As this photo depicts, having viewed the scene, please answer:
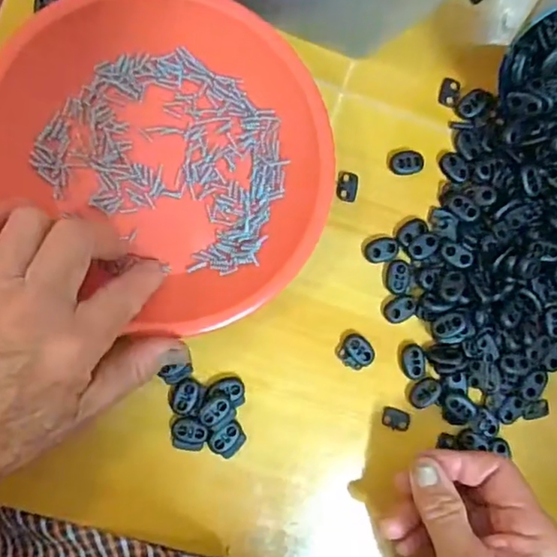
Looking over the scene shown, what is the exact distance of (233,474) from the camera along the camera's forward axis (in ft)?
1.12

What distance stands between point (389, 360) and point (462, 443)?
7.3cm

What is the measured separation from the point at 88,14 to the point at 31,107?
0.06 m

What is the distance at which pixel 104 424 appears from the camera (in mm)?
333

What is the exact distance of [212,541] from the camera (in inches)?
13.34

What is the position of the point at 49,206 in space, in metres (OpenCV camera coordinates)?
(-0.129, -0.041, 0.321)

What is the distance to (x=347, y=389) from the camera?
0.35 metres

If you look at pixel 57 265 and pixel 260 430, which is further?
pixel 260 430

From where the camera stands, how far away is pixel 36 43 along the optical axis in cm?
31.0

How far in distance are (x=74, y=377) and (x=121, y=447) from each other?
3.57 inches

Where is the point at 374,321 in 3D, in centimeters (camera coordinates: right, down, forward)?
(6.1, 2.7, 35.9)

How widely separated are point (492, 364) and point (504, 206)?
10.0 centimetres

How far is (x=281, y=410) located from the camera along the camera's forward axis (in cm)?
34.9

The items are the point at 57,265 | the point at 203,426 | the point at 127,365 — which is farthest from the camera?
the point at 203,426

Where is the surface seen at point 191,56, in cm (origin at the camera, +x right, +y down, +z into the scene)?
(-5.2, -13.3, 34.1)

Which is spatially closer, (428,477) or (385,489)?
(428,477)

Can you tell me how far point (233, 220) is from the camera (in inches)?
13.52

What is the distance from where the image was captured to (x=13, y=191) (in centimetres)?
31.0

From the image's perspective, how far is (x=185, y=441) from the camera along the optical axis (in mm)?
334

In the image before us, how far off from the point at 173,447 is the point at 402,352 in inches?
5.99

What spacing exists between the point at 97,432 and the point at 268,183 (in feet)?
0.58

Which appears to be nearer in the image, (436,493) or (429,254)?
(436,493)

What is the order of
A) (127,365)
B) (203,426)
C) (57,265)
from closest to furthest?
(57,265) → (127,365) → (203,426)
